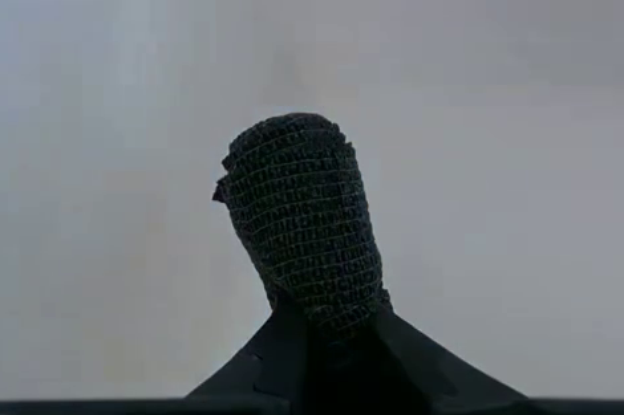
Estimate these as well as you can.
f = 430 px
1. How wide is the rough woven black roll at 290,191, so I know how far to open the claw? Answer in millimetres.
31 millimetres
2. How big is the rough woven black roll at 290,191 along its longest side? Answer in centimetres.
5.2 centimetres
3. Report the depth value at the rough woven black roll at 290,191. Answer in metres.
0.098 metres
